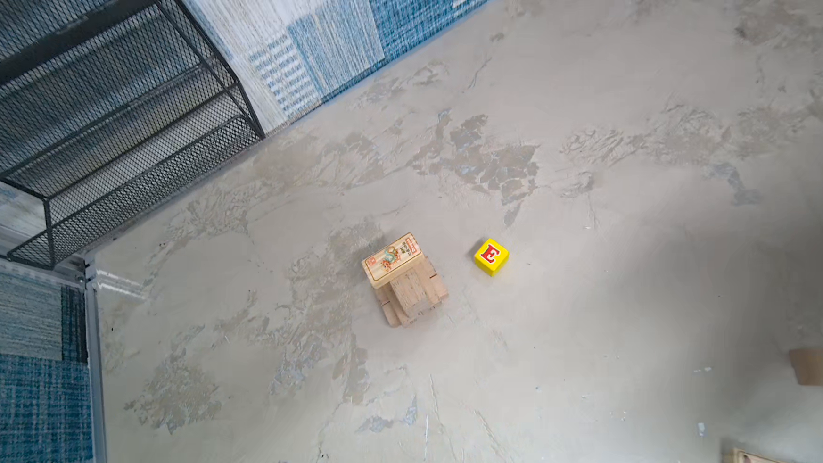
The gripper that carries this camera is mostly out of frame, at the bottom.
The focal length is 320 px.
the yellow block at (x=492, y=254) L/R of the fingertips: right
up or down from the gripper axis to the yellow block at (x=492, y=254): down
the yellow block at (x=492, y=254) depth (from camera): 36.0cm
